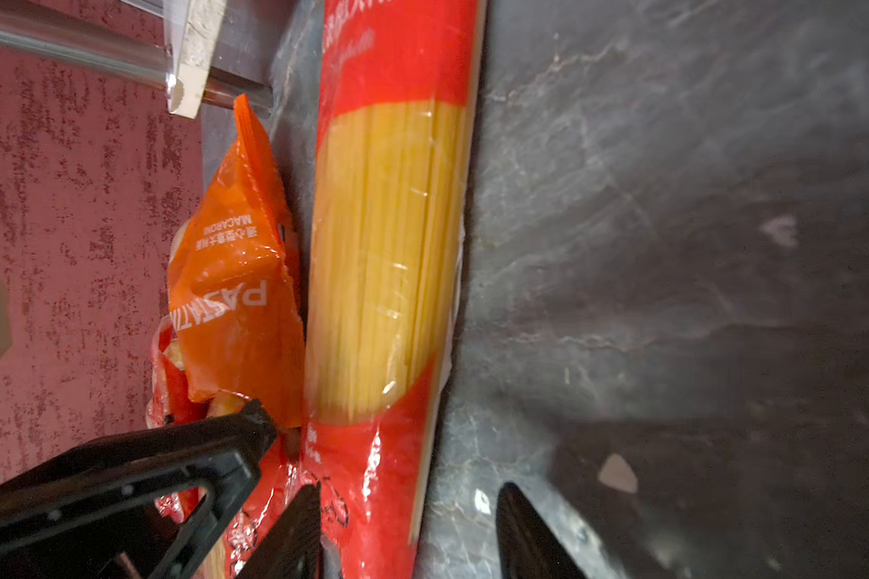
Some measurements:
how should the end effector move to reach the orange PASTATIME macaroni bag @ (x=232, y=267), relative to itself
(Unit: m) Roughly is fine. left by 0.10 metres, then up by 0.01 metres, then forward by 0.14 metres
